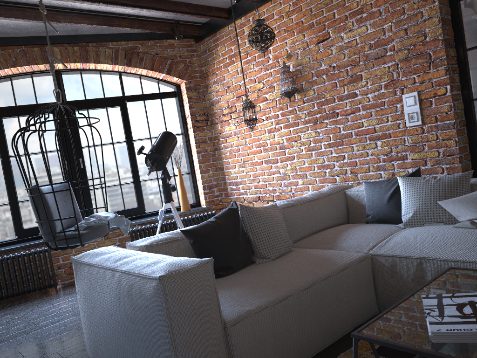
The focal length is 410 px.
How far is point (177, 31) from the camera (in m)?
4.678
